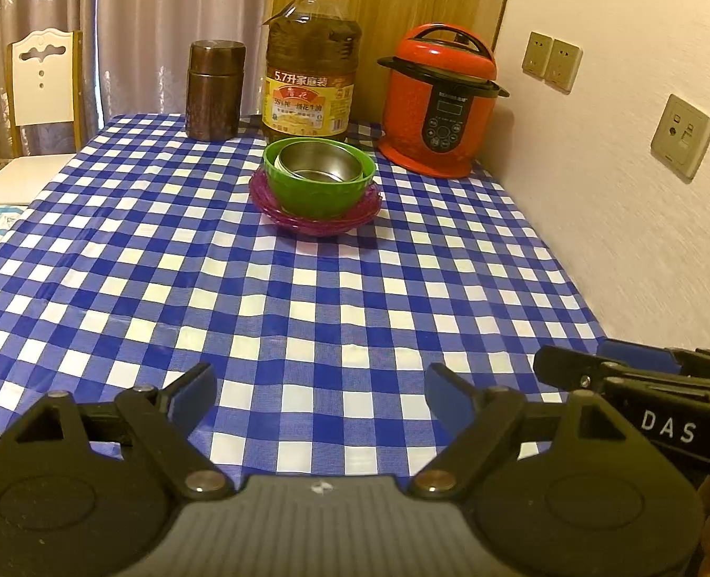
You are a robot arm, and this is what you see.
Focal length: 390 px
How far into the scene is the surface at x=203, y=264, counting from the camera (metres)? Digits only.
0.441
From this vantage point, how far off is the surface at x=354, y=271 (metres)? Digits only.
0.482
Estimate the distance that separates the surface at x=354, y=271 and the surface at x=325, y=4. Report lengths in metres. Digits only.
0.475
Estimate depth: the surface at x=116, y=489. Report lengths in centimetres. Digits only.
5.1
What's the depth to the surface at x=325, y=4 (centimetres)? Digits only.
54.9
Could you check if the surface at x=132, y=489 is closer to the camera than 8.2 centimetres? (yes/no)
Yes.
